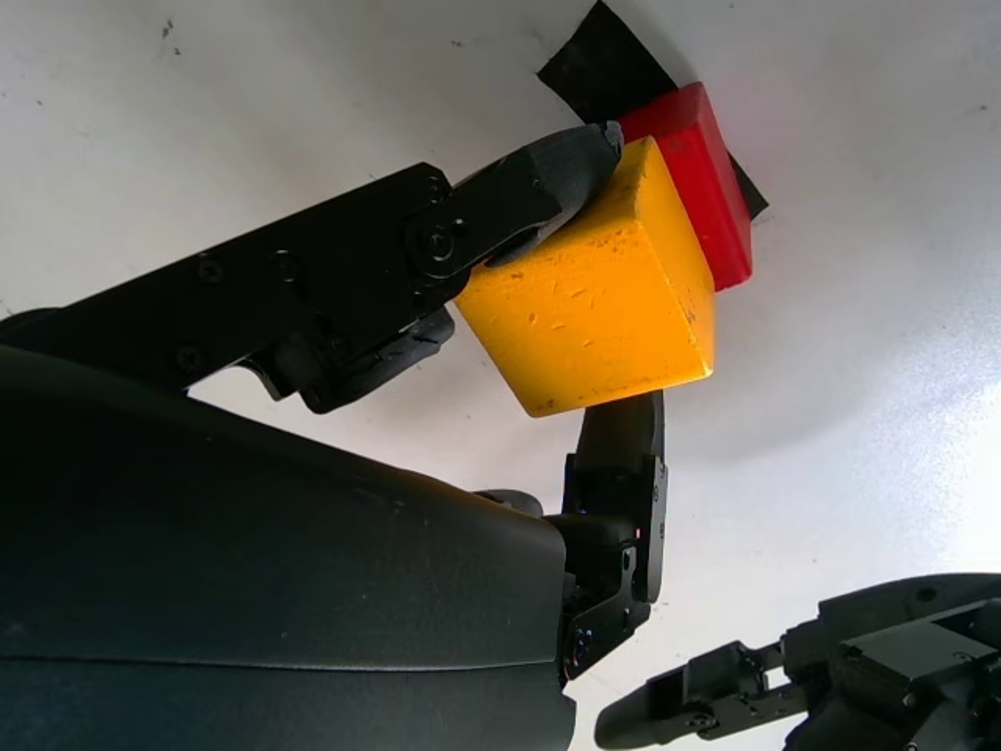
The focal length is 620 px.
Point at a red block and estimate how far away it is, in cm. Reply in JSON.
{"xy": [696, 180], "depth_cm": 15.7}
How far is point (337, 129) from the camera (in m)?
0.23
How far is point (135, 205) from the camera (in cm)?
27.7
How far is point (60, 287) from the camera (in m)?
0.33
